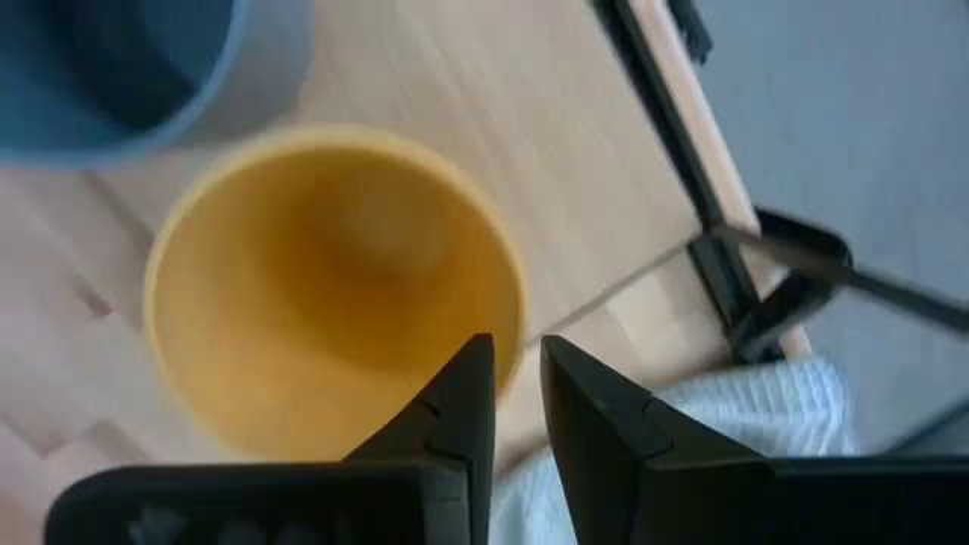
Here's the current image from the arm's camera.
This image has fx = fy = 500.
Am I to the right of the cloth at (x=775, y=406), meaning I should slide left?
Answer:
No
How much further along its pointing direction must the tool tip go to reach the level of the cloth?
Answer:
Approximately 13.5 centimetres.
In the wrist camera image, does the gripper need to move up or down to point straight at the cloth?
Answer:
Move the hand down.
